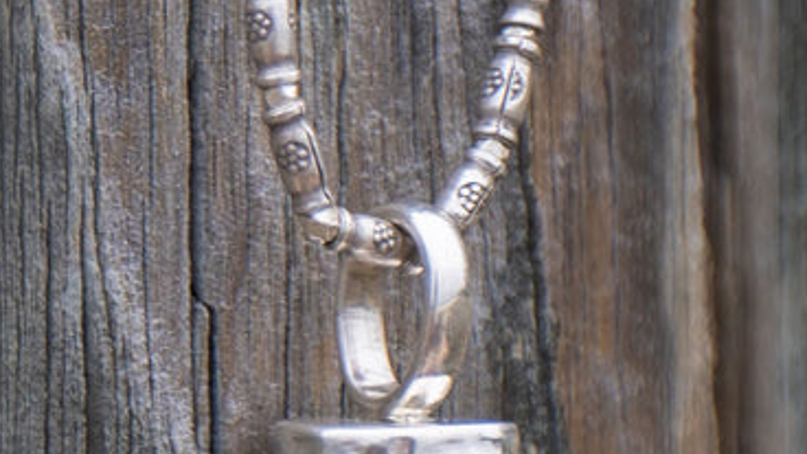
**Question:** For my lab report, what is the width of the silver clasp loop, in cm? Answer in JSON.
**Answer:** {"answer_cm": 0.7}

**Question:** what depth is the silver clasp loop at
Measure in cm. Answer in JSON.
**Answer:** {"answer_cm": 23.9}

**Question:** What does the silver clasp loop measure lengthwise, in cm? Answer in JSON.
**Answer:** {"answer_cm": 1.1}

